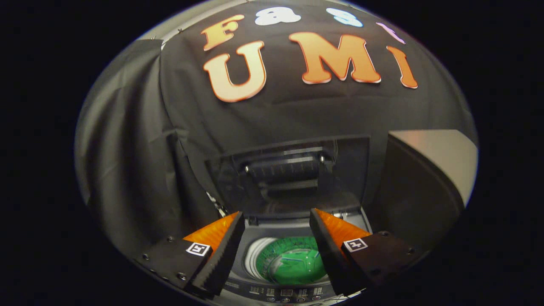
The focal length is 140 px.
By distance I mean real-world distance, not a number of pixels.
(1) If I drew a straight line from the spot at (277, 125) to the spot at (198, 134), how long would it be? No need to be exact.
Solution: About 43 cm.
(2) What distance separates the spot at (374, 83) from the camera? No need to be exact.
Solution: About 39 cm.
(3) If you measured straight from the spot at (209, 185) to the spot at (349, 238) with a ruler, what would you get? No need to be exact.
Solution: About 75 cm.
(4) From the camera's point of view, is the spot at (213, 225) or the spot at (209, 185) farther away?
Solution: The spot at (209, 185).
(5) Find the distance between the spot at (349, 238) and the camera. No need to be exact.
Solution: About 8 cm.
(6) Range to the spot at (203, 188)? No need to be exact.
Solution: About 67 cm.
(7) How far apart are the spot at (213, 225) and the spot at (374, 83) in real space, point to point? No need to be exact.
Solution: About 70 cm.
